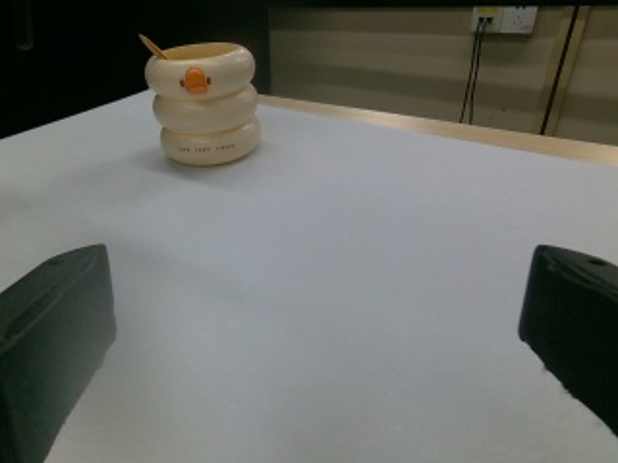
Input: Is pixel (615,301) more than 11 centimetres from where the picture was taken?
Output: no
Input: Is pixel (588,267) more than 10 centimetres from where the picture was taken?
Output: no
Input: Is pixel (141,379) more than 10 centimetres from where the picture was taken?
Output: yes
